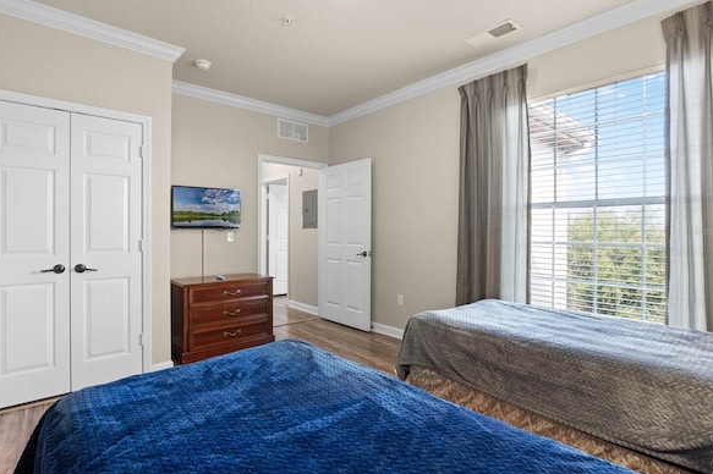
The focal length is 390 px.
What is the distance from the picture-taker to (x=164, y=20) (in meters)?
2.82

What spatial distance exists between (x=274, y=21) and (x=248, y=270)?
2.74m

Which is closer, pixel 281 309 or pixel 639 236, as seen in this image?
pixel 639 236

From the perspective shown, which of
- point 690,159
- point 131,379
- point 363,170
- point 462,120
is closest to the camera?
point 131,379

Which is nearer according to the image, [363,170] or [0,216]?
[0,216]

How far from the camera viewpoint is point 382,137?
4682 mm

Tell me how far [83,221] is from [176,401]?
2.28m

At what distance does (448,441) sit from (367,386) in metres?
0.39

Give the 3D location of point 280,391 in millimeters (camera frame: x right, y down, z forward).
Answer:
(-261, 532, 1355)

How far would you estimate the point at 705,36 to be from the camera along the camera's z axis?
7.99 feet

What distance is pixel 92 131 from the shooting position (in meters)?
2.88

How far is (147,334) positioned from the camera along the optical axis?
319cm

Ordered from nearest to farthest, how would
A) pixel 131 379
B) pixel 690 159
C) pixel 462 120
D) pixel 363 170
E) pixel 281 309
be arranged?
pixel 131 379, pixel 690 159, pixel 462 120, pixel 363 170, pixel 281 309

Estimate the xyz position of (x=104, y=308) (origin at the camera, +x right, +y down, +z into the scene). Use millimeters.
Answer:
(-1939, 550, 2989)

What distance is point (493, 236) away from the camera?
348 centimetres

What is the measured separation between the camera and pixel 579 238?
10.4 feet

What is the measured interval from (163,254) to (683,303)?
3770 millimetres

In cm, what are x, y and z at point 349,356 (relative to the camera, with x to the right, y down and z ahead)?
(-7, 115, 381)

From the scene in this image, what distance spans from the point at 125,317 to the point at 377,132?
3269 millimetres

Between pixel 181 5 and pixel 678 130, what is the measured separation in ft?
11.1

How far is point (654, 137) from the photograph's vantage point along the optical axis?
274cm

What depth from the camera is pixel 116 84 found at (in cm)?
300

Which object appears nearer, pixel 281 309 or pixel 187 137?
pixel 187 137
